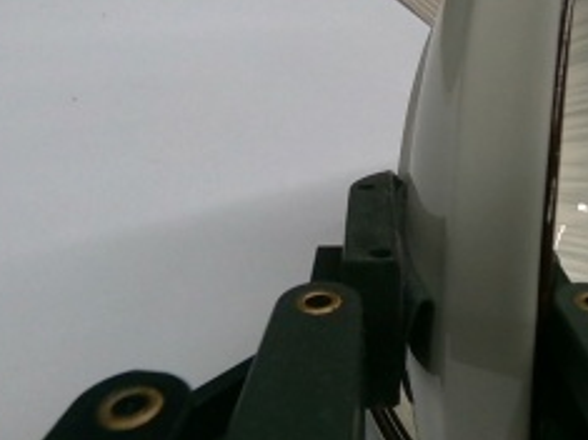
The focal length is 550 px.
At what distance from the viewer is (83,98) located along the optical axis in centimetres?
29.0

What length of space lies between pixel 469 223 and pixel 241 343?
15.1 centimetres

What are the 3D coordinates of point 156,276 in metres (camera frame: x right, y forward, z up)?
(-0.052, 0.223, -0.022)

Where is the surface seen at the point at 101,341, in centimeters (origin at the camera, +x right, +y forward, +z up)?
(-6.5, 20.1, -4.2)

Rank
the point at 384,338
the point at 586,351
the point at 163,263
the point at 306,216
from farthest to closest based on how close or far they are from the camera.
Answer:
the point at 306,216
the point at 163,263
the point at 384,338
the point at 586,351

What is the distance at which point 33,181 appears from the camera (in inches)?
9.70

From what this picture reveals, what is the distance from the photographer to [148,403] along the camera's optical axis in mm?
65

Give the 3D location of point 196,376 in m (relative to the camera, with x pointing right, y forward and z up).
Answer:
(-0.033, 0.197, -0.054)

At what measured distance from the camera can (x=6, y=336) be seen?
0.647ft

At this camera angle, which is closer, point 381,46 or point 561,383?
point 561,383

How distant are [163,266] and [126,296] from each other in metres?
0.019

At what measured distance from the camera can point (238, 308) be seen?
21.9 centimetres

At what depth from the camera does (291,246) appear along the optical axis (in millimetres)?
245

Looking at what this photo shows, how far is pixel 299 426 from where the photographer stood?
55 millimetres

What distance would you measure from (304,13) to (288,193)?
197mm

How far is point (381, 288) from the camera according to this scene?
0.082 m

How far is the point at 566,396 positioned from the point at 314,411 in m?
0.035

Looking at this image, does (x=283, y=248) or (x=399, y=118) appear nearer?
(x=283, y=248)

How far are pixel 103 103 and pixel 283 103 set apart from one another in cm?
9.5

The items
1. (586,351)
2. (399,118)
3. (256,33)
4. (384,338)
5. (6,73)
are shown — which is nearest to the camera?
(586,351)

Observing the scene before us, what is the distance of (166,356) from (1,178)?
0.109 m

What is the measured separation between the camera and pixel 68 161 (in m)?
0.258

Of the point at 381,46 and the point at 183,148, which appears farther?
the point at 381,46
